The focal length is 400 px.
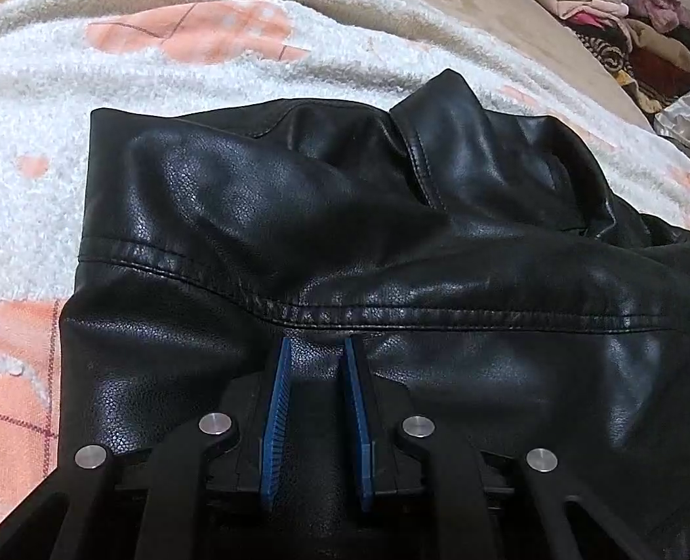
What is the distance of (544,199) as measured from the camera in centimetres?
21.5

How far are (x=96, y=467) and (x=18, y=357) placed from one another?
2.60 inches

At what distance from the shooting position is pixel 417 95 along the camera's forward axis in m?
0.215

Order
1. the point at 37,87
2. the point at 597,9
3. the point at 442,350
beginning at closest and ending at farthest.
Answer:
the point at 442,350 → the point at 37,87 → the point at 597,9

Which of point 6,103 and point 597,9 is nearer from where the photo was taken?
point 6,103

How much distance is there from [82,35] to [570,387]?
313 mm

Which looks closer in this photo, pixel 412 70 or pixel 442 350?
pixel 442 350

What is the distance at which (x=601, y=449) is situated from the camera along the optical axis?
0.377 feet

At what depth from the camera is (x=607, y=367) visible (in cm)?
13.5

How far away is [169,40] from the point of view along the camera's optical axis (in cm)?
19.9

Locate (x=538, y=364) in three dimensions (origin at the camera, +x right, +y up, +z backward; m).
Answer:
(0.068, -0.030, -0.128)

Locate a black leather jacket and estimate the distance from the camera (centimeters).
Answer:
[380,242], 13.8 centimeters

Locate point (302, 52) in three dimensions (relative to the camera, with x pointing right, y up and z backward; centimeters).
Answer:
(-2.6, 14.8, -23.2)

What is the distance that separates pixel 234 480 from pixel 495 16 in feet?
2.750

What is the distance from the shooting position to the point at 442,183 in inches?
7.02

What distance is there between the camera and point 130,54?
0.600 ft

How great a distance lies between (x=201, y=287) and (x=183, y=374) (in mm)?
25

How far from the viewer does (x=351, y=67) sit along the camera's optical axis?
23.5 centimetres
